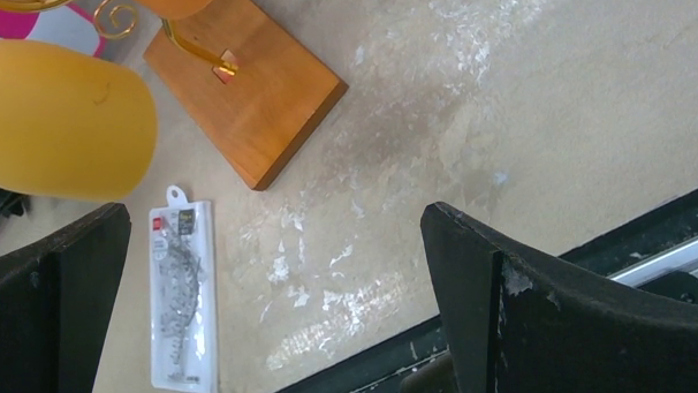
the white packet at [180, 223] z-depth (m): 0.497
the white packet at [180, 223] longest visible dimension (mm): 191
